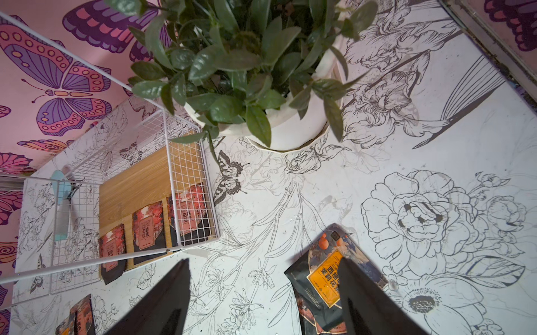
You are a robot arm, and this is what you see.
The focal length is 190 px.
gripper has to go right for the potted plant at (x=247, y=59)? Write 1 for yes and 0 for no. 0
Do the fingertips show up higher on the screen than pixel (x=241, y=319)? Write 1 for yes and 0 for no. 1.
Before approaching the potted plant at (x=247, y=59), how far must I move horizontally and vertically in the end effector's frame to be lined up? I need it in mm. Shift 10 mm left and 89 mm up.
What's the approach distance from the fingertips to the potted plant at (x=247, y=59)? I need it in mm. Looks like 56 mm.
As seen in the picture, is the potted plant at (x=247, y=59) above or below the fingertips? The potted plant at (x=247, y=59) appears above the fingertips in the picture.
